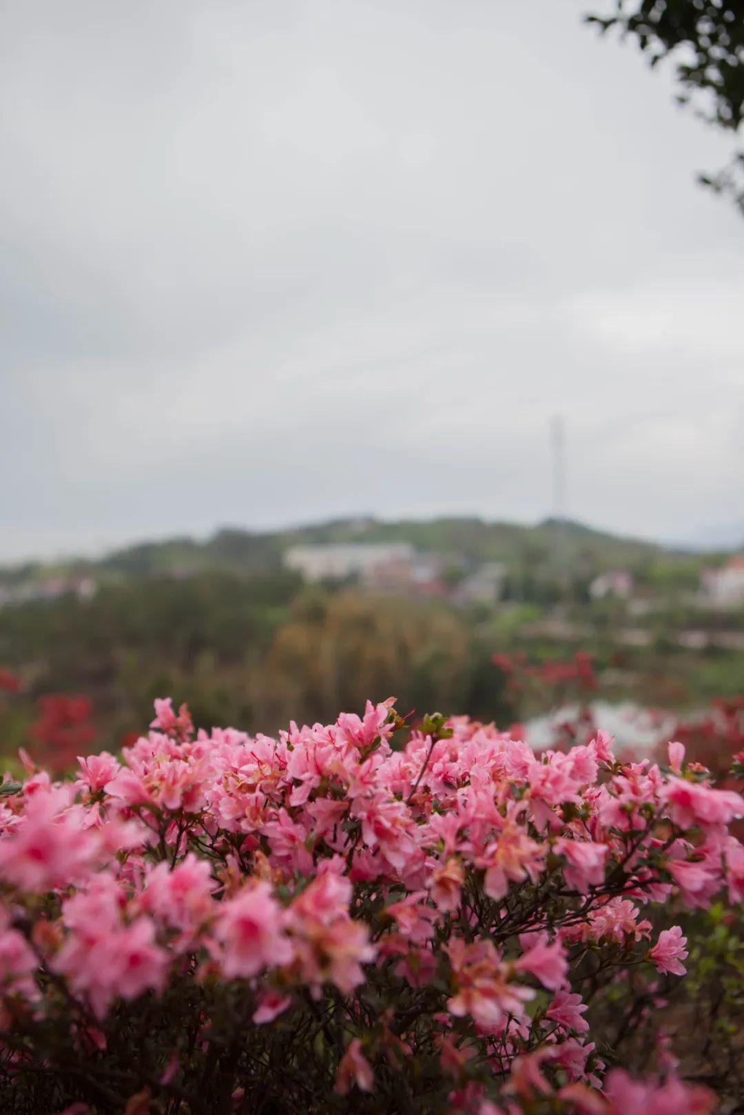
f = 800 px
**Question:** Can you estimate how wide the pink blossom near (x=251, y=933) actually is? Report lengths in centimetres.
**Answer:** 4.8 cm

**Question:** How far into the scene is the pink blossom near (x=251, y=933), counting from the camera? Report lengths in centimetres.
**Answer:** 42.1 cm

